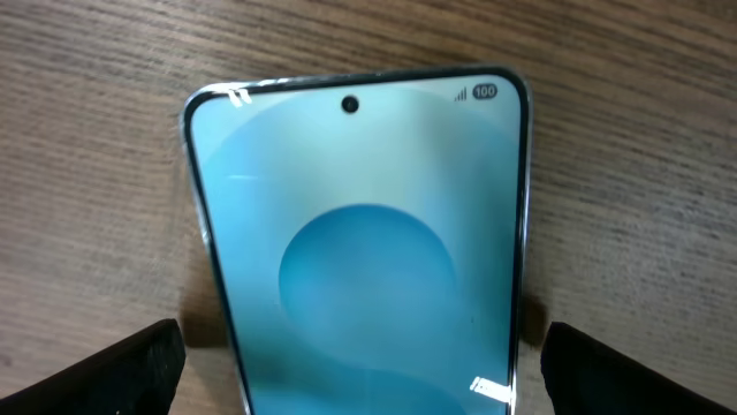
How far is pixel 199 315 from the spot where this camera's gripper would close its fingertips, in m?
0.04

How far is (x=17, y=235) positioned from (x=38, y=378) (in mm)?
45

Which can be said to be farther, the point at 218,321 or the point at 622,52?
the point at 218,321

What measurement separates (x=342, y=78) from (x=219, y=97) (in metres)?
0.03

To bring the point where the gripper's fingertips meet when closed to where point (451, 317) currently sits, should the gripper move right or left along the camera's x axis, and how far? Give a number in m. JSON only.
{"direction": "right", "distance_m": 0.021}

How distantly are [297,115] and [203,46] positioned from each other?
0.03m

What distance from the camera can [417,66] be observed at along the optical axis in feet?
0.27

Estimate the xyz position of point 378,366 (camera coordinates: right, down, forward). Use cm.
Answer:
(0.2, 4.0, 9.4)

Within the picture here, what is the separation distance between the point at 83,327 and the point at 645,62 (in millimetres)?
155

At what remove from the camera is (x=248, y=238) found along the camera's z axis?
0.280 feet

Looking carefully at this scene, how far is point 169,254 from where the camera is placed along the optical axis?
9.5 cm

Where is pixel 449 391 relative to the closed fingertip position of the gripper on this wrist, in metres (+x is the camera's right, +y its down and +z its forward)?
(0.022, 0.014, 0.001)

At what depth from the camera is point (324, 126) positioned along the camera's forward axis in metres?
0.08

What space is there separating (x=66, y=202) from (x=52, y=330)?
0.04 m

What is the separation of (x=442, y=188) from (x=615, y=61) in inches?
1.86

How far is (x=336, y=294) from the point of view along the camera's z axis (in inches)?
3.47

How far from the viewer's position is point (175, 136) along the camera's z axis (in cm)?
8.7

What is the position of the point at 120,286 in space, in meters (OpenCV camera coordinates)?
(-0.066, 0.021, 0.098)

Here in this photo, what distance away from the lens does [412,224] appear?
0.08 m

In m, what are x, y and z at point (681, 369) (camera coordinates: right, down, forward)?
(0.089, 0.046, 0.105)

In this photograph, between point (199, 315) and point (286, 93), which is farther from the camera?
point (199, 315)

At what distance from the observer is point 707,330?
0.10 m

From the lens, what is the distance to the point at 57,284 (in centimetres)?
9.8
